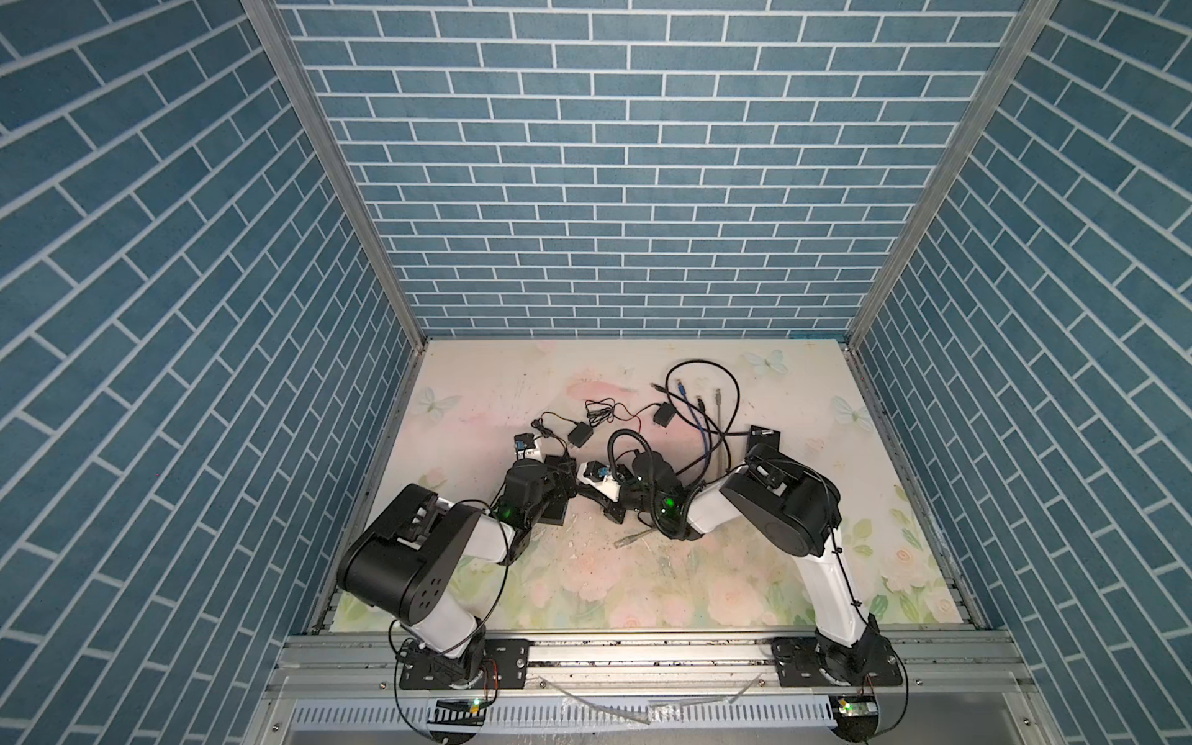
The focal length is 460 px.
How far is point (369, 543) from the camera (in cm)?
47.7
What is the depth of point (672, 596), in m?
0.83
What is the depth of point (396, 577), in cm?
45.3
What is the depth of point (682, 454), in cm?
101.6
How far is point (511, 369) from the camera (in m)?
1.18
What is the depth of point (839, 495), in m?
0.58
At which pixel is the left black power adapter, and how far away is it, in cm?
(582, 433), 103.0 cm
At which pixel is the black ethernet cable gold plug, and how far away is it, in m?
(667, 392), 1.114 m
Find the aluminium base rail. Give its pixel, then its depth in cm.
(525, 688), 73.2 cm
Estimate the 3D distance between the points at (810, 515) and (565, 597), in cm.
48.4
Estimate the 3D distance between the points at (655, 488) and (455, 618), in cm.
35.2
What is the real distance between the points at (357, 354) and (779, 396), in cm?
97.9
